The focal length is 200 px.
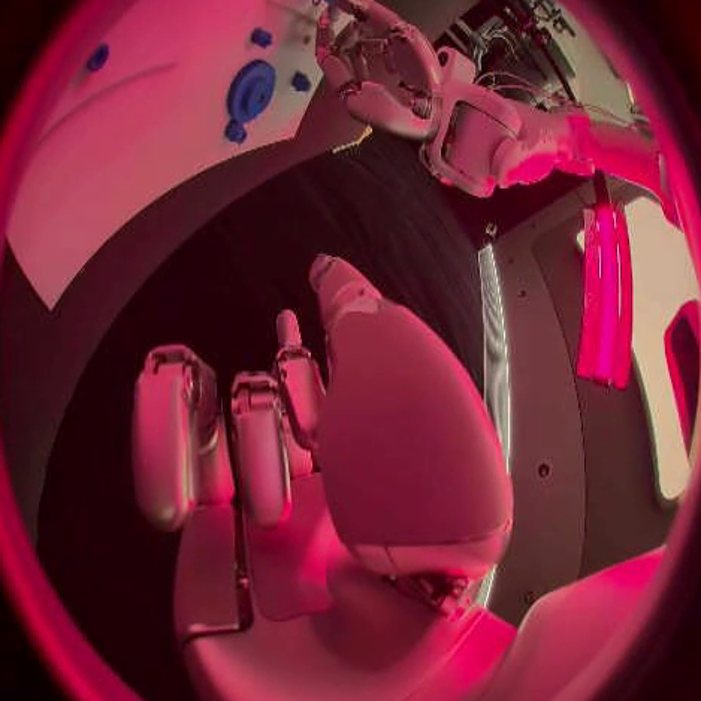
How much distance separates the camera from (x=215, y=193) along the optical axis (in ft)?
0.742

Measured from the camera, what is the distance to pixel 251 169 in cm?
26.6

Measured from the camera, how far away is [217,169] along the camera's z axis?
193mm

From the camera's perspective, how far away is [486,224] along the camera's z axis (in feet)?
6.922

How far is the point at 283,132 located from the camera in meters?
0.245
